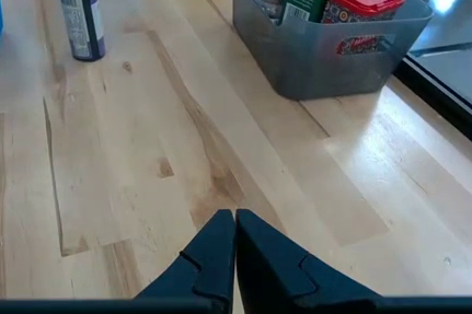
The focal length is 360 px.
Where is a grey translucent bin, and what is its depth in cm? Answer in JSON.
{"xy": [310, 72], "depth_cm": 32.3}
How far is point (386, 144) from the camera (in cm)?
31.5
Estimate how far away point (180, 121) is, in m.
0.316
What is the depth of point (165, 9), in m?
0.458
